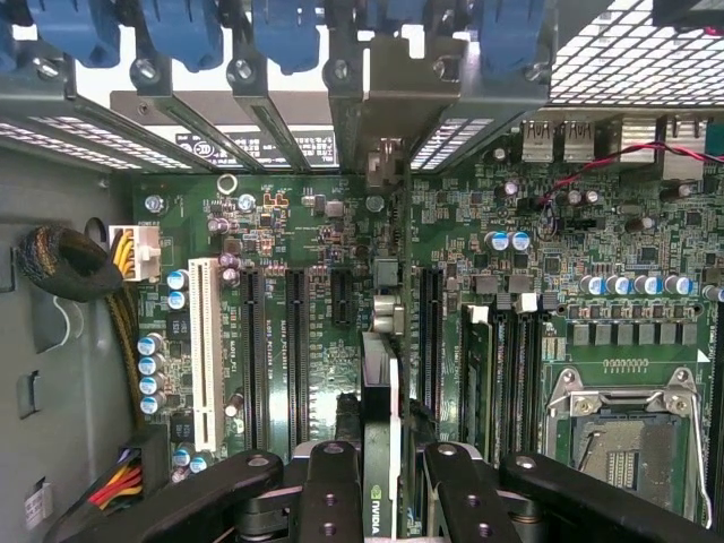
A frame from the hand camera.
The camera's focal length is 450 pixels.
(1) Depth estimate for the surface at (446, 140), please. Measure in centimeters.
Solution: 14 centimeters
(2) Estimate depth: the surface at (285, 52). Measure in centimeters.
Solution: 9 centimeters
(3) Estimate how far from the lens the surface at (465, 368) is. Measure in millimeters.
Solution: 211 millimeters
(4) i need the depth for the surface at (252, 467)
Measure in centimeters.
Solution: 10 centimeters
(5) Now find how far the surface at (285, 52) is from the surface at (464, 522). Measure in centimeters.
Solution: 9 centimeters
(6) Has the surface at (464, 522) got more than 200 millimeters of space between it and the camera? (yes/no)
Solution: no
